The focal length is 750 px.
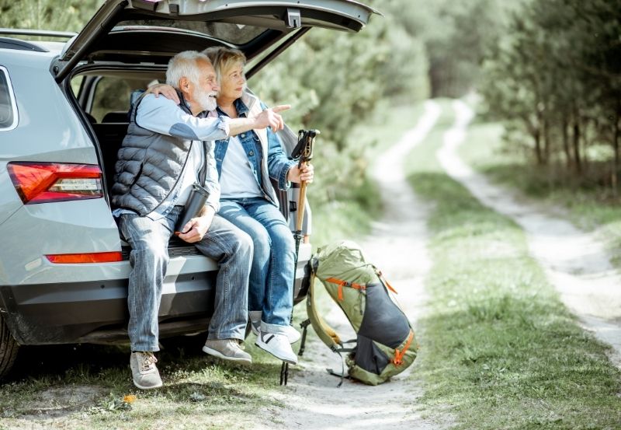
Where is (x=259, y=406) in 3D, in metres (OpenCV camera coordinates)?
(-0.30, 1.12, 4.40)

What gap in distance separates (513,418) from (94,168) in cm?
261

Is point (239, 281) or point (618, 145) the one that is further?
point (618, 145)

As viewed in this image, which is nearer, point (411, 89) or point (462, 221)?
point (462, 221)

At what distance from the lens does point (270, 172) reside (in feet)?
16.4

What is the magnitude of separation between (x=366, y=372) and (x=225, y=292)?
135 centimetres

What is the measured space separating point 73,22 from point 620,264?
6.83 m

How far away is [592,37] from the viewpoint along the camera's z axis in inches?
571

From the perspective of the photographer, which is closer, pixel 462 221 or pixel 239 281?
pixel 239 281

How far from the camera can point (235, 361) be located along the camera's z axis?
181 inches

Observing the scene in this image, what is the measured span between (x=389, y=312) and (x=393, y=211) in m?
12.0

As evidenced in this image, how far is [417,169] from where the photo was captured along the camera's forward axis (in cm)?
2747

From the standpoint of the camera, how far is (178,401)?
433 cm

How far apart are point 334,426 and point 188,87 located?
7.16 feet

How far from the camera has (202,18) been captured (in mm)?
4285

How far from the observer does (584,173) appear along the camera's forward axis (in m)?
18.4

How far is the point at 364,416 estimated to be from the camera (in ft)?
14.6

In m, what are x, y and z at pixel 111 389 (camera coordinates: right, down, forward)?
(-1.18, 1.03, 4.45)

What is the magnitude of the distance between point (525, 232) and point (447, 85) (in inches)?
2508

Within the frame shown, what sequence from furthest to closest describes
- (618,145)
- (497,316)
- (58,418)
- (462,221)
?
(618,145)
(462,221)
(497,316)
(58,418)

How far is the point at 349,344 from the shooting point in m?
5.91

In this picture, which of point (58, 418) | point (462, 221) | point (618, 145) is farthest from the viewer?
point (618, 145)

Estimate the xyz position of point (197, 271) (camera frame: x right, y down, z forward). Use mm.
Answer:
(-645, 324, 4305)
